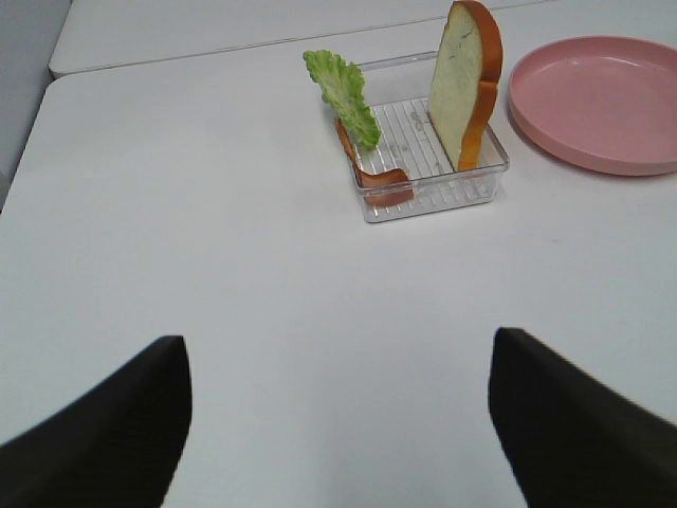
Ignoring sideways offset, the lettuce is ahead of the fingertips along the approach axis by 443 millimeters.
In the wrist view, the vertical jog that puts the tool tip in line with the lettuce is 10 millimeters up.
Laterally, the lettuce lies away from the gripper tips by 14 millimeters to the right.
